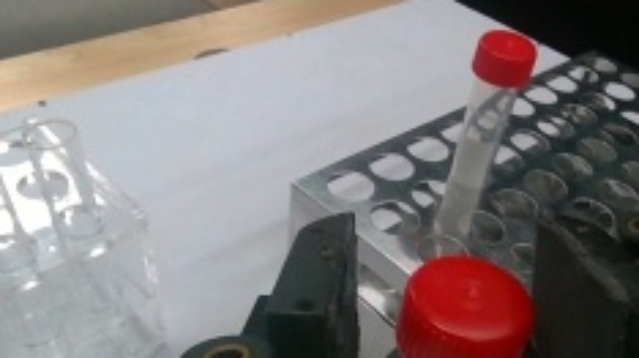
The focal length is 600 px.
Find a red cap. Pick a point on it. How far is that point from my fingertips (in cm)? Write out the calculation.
Where the fingertips would meet: at (435, 293), depth ≈ 11.4 cm
Red cap: at (468, 307), depth ≈ 9.2 cm
Forward = object depth - fingertip depth = 9.2 - 11.4 = -2.2 cm
Right of the fingertips ≈ 0.3 cm
Down from the fingertips ≈ 0.1 cm
Distance = sqrt(forward^2 + right^2 + down^2) = sqrt((-2.2)^2 + 0.3^2 + 0.1^2) = 2.2 cm
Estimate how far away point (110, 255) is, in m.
0.204
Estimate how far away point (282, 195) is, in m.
0.339
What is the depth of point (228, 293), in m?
0.281
